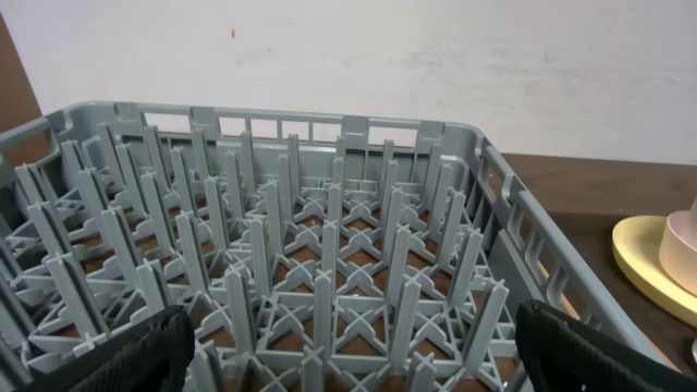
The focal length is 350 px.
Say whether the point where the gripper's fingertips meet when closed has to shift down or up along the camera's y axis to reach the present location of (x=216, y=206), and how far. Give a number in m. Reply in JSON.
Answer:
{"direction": "up", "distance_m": 0.025}

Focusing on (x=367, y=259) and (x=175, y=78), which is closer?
(x=367, y=259)

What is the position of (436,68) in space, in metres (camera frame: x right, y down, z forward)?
(0.131, -0.198, 0.543)

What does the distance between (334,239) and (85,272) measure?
0.237 meters

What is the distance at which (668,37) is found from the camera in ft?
1.710

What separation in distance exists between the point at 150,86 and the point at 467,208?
20.11 inches

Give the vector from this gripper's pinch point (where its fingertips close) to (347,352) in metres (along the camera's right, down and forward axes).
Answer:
(-0.001, 0.079, 0.161)

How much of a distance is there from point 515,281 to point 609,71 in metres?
0.456

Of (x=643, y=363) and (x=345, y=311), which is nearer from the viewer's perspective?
(x=643, y=363)

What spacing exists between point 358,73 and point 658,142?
52.9cm

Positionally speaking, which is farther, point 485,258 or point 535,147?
point 535,147

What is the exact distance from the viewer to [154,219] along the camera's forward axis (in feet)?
1.050

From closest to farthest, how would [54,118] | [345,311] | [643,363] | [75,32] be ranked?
[643,363] < [345,311] < [54,118] < [75,32]

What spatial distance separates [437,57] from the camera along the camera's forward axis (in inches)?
21.05

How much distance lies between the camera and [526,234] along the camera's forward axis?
0.302 metres

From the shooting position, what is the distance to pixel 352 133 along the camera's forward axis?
434 millimetres

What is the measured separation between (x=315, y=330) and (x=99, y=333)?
0.152 meters

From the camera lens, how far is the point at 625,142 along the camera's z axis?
60.2 centimetres

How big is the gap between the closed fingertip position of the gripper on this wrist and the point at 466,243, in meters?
0.182

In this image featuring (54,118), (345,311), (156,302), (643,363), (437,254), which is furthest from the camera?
(54,118)

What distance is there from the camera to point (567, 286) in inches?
9.40

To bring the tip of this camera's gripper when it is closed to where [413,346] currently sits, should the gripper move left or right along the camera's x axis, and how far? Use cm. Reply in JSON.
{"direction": "right", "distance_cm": 4.6}

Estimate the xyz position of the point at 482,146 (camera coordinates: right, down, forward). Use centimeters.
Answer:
(14.8, -5.7, 39.6)

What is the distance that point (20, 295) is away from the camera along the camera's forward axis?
0.271 m

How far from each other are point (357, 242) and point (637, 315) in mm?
258

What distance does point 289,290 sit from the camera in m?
0.301

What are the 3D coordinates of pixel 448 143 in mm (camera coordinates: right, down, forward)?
(120, -67, 437)
